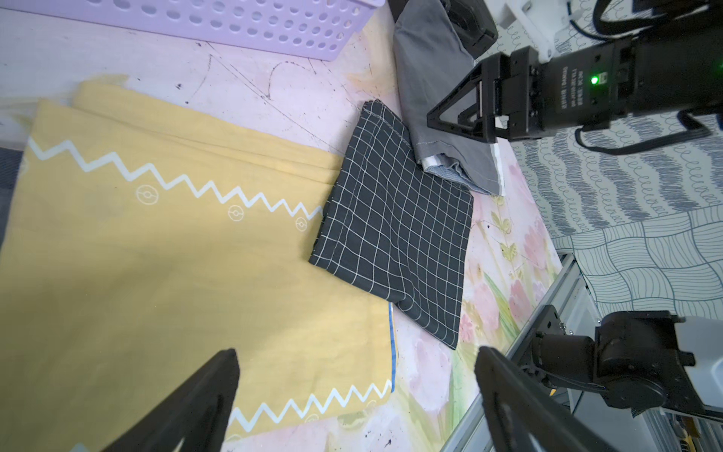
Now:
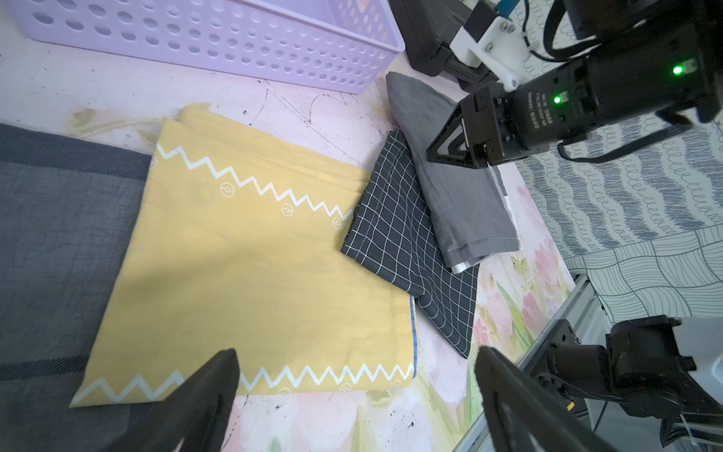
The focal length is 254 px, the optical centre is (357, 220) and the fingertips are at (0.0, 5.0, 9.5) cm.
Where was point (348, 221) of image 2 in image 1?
[316, 221]
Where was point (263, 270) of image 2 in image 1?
[203, 292]
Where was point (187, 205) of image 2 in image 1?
[84, 221]
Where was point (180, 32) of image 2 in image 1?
out of view
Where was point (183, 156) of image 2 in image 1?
[74, 153]
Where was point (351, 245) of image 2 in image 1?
[322, 254]
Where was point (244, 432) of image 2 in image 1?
out of view
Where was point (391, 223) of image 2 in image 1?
[367, 219]
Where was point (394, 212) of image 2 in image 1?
[370, 205]
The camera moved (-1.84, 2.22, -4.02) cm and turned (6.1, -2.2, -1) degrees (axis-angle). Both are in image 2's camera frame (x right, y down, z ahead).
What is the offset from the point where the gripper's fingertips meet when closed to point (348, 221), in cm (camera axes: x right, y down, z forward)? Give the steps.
Same point in image 1: (316, 221)
Lens distortion: small
With the camera's turn undone = (316, 221) rotated by (-6.1, 2.2, 1) degrees = (325, 247)
Parallax in y = 247 − 221 = 26 px
Pixels from centre = 247 − 220 = 27 px
Depth = (focal length × move down − pixels from centre × move ahead) / parallax = (254 × 2.22 − 27 × (-4.02)) / 26 = (563.88 − (-108.54)) / 26 = 672.42 / 26 = 25.9 cm
Right of the camera = (x − centre x) × depth / focal length = (348 − 357) × 25.9 / 254 = -0.9 cm
Down from the camera = (y − centre y) × depth / focal length = (221 − 220) × 25.9 / 254 = 0.1 cm
Offset = (right, down, depth) − fingertips = (-0.9, 0.1, 25.9) − (0.0, 5.0, 9.5) = (-0.9, -4.9, 16.4) cm
Between the fingers? no
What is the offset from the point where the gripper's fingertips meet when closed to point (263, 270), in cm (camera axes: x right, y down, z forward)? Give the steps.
Same point in image 1: (203, 292)
Lens distortion: small
With the camera's turn undone = (203, 292) rotated by (-6.1, 2.2, 1) degrees = (209, 318)
Parallax in x = 209 − 263 = -54 px
Pixels from centre = 209 − 357 = -148 px
Depth = (focal length × move right − pixels from centre × move ahead) / parallax = (254 × (-1.84) − (-148) × (-4.02)) / (-54) = (-467.36 − 594.96) / (-54) = -1062.32 / (-54) = 19.7 cm
Right of the camera ≈ -7.3 cm
Down from the camera ≈ 3.6 cm
Offset = (right, down, depth) − fingertips = (-7.3, 3.6, 19.7) − (0.0, 5.0, 9.5) = (-7.3, -1.4, 10.2) cm
Between the fingers? no
